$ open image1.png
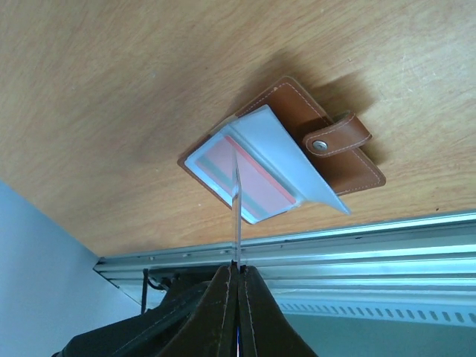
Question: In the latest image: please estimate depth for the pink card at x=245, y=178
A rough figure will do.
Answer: 26 cm

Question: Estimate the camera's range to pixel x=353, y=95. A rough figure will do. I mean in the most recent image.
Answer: 18 cm

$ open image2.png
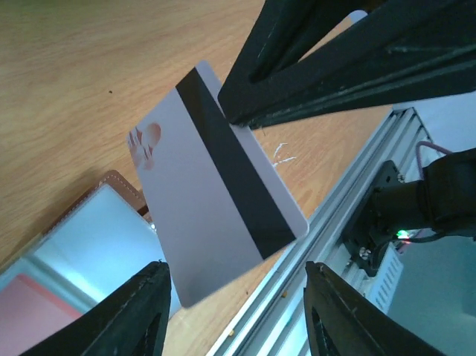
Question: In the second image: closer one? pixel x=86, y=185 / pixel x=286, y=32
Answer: pixel x=286, y=32

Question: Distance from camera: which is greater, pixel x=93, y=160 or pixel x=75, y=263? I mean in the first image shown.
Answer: pixel x=75, y=263

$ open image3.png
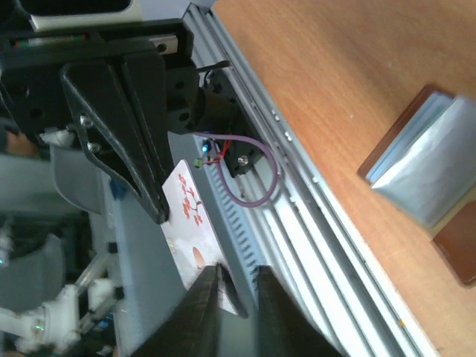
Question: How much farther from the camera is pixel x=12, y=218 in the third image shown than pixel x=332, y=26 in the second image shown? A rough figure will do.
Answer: 248 cm

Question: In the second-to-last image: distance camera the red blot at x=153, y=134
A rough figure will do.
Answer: 13 cm

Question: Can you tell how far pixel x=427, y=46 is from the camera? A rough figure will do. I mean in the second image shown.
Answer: 6 cm

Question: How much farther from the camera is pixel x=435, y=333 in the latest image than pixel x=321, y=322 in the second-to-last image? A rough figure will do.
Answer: 15 cm

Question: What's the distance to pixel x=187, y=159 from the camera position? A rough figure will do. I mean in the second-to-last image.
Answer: 11 cm

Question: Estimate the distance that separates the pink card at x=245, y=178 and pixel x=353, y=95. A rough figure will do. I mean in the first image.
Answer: 11 cm

